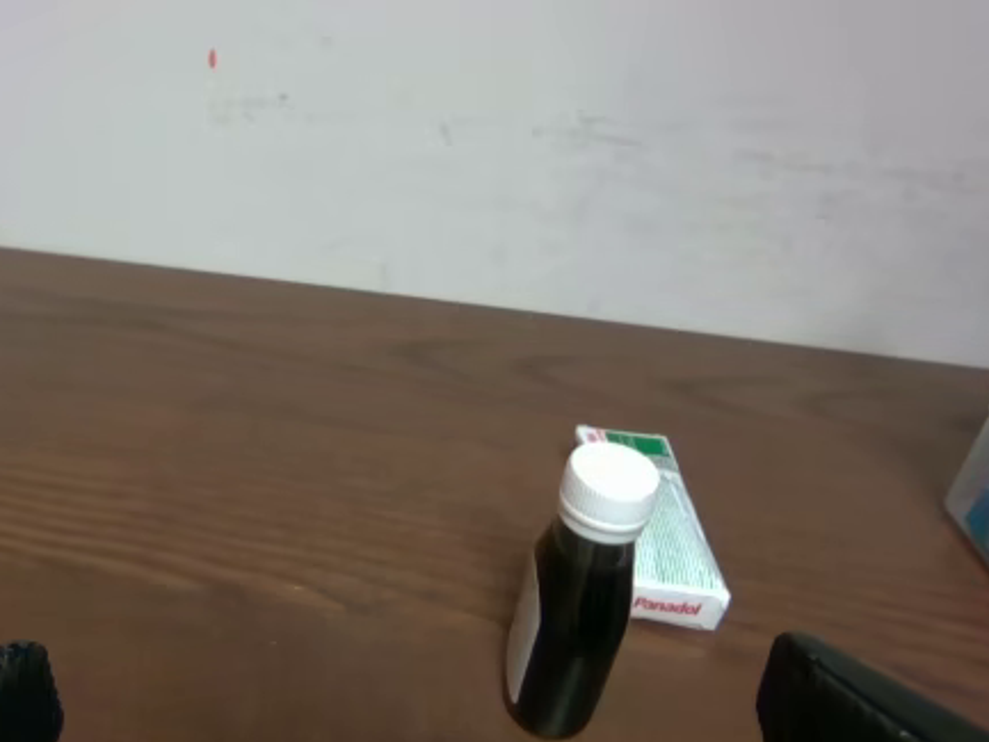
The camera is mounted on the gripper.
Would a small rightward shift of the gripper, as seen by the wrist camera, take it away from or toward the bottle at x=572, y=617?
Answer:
Toward
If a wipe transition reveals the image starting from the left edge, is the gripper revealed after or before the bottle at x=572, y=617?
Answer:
Before
